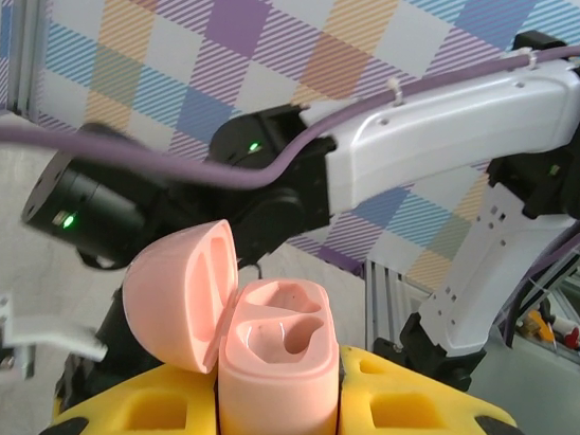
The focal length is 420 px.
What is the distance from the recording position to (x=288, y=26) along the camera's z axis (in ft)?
2.172

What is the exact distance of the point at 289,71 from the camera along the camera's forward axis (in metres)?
0.693

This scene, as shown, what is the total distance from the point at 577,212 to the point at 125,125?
2.379 feet

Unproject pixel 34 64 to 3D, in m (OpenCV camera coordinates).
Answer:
(-0.465, -0.280, 0.735)

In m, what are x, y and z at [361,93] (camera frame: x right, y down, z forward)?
(0.118, -0.206, 0.694)

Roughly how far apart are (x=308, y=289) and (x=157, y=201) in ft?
0.550

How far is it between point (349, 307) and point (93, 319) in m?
0.392

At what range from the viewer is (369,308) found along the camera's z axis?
70.6 cm

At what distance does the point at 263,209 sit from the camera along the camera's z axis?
22.7cm

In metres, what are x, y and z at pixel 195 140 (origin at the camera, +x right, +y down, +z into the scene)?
(-0.178, -0.145, 0.775)

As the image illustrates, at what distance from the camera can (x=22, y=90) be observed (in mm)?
749

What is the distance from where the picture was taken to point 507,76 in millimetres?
268

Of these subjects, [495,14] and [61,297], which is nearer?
[61,297]

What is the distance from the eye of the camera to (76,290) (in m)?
0.485

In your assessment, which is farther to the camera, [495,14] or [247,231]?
[495,14]

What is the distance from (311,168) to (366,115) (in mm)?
50

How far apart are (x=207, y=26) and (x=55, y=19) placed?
278 millimetres

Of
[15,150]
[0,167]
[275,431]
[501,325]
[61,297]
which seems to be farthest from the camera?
[501,325]

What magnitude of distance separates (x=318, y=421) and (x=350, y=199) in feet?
0.674

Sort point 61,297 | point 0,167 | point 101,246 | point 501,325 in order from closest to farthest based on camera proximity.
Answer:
1. point 101,246
2. point 61,297
3. point 0,167
4. point 501,325

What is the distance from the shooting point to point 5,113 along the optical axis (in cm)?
73.7

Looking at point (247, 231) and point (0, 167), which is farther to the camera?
point (0, 167)

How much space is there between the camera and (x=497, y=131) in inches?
10.77
